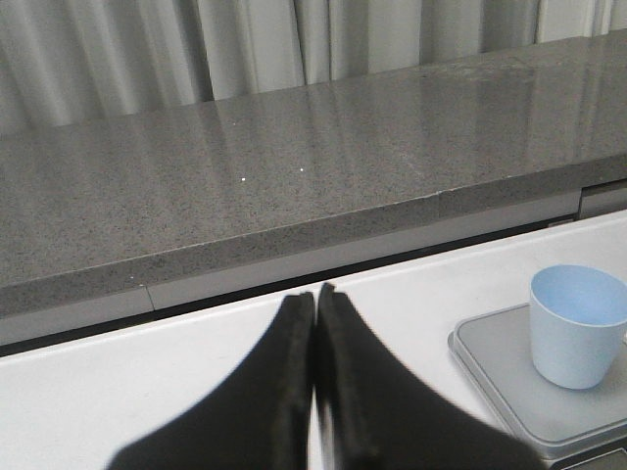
| depth to the scale at (501,377) | 42 centimetres |
| camera range to the cup at (579,329) | 36 centimetres |
| front-most of the spot at pixel (537,385), the spot at pixel (602,175) | the spot at pixel (537,385) |
| true distance the scale at (501,377) to the cup at (579,329) | 9 centimetres |
| farther object (the spot at pixel (198,294) | the spot at pixel (22,85)) | the spot at pixel (22,85) |
